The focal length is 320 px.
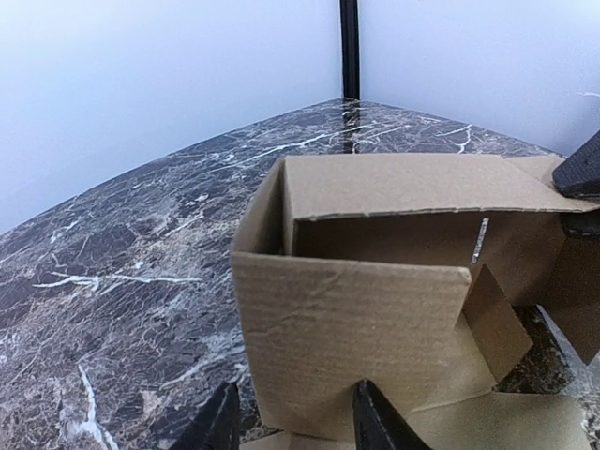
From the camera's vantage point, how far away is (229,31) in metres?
0.469

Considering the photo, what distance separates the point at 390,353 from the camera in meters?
0.085

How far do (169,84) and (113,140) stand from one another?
0.393ft

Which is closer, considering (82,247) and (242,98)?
(82,247)

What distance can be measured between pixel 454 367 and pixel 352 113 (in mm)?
490

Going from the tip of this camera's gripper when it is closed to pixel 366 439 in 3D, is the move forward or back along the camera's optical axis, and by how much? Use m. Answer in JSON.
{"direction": "back", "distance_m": 0.019}

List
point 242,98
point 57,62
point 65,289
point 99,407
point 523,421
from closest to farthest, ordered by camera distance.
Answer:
point 523,421 → point 99,407 → point 65,289 → point 57,62 → point 242,98

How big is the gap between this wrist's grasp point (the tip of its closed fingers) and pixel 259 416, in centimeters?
6.4

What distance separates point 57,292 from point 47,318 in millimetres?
30

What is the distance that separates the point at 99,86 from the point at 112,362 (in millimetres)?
380

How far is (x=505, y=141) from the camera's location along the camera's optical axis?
1.393 ft

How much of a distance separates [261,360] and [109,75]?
17.68 inches

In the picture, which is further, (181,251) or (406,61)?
(406,61)

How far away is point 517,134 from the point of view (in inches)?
18.69

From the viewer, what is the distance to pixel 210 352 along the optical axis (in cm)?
17.4

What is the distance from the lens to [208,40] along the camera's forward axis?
1.486ft

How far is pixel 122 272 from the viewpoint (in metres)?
0.236

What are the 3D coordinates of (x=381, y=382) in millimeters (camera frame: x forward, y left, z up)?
(93, -29, -50)

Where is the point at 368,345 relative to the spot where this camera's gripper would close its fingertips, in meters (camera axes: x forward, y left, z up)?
(-0.008, -0.019, 0.021)

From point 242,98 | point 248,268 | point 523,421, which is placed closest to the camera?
point 248,268

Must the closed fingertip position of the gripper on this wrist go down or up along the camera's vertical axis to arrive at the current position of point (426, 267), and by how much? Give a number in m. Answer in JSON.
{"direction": "up", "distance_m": 0.044}

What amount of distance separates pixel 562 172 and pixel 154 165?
0.452 meters

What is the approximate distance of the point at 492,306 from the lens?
0.147 m

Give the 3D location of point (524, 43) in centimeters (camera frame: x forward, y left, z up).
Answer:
(39.1, -40.2, 31.6)

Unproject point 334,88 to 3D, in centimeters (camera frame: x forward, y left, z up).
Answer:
(69.1, -9.7, 31.7)

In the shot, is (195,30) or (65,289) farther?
(195,30)

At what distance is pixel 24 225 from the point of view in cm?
31.8
